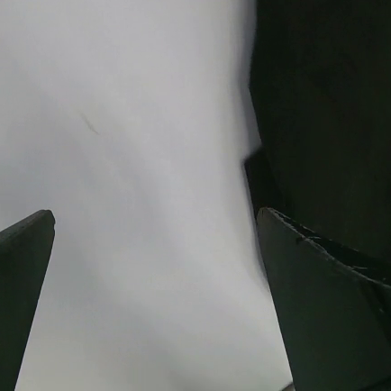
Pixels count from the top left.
What forward advance puts the fingertips level with the black shirt seen at [354, 93]?
About 7 inches.
Does the black shirt seen at [354, 93] appear on the right-hand side relative to the gripper?
Yes.
